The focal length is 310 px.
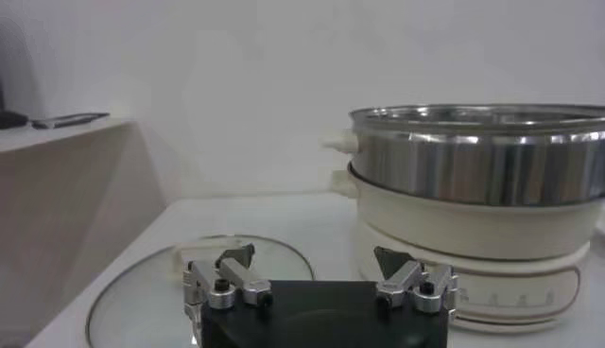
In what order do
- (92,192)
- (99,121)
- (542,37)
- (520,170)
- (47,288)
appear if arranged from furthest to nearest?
(47,288)
(92,192)
(542,37)
(99,121)
(520,170)

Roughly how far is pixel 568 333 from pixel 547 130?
235 mm

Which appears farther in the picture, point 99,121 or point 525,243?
point 99,121

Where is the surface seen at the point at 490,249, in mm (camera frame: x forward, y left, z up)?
(284, -171, -68)

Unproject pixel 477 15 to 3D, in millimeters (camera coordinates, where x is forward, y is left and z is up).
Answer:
(676, -382, 350)

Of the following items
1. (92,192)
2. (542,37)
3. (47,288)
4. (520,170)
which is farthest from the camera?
(47,288)

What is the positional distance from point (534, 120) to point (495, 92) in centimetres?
34.3

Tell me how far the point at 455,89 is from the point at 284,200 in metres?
0.472

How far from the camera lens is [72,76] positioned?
69.6cm

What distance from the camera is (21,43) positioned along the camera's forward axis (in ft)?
2.224

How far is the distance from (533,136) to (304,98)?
521 millimetres

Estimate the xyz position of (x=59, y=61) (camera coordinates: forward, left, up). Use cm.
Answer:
(68.8, 54.8, 25.3)

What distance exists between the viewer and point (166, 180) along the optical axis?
0.762m

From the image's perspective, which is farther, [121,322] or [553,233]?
[121,322]

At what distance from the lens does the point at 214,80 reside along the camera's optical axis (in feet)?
2.306

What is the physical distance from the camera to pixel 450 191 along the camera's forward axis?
0.286 meters

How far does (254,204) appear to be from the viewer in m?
0.712

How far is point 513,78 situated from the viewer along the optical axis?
2.321 feet

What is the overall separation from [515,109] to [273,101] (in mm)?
469

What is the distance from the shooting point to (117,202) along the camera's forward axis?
77.6 centimetres

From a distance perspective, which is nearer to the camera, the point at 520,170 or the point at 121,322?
the point at 520,170

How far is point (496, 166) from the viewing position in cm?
26.3

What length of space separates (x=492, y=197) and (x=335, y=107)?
1.624ft
